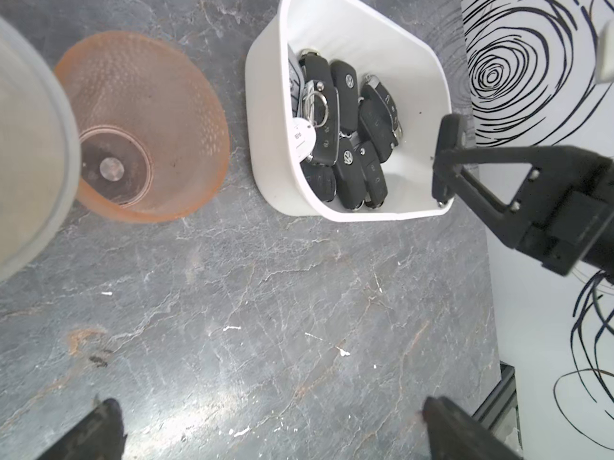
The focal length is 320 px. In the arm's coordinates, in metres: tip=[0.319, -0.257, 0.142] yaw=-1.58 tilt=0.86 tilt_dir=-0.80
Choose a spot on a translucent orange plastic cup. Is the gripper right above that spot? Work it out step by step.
Translucent orange plastic cup: at (141, 126)
Where the gripper would land: (135, 334)
Offset right in the picture ≈ -0.005 m
Offset up in the picture ≈ 0.118 m
Picture right, in the arm's axes = (cos(yaw), sin(yaw)) = (cos(-1.58), sin(-1.58)) = (-0.009, -1.000)
Picture up, in the arm's axes = (-sin(yaw), cos(yaw)) = (1.000, -0.009)
Move = offset right × picture right + offset up × picture up = -0.005 × (-0.009, -1.000) + 0.118 × (1.000, -0.009) = (0.118, 0.004) m
New position = tip + move = (0.319, -0.257) + (0.118, 0.004) = (0.437, -0.253) m
Distance to move = √(0.118² + 0.004²) = 0.118 m
Lined up (within 0.02 m)? 0.118 ≥ 0.02, so no
